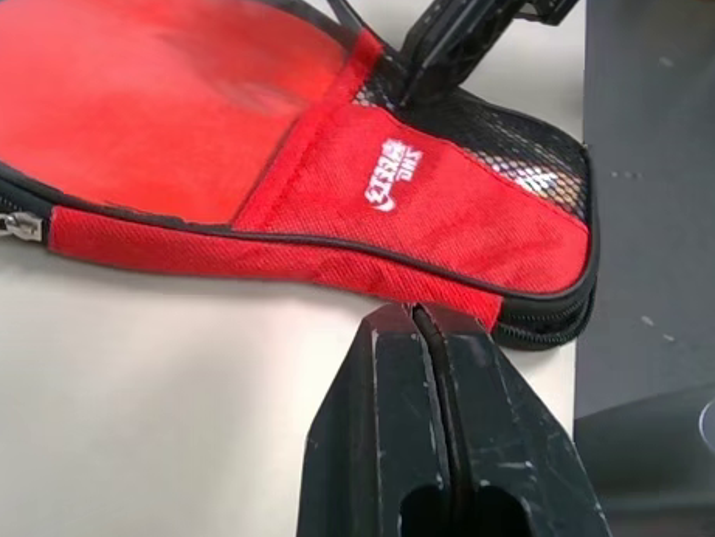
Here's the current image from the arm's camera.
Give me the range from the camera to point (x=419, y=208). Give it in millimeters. 231 mm
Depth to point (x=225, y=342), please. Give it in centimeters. 19.0 cm
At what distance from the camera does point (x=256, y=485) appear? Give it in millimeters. 168 mm
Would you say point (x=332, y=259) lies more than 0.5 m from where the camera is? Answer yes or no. no
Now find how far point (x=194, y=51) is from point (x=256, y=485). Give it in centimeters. 18.3 cm
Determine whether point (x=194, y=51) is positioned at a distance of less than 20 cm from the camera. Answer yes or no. no
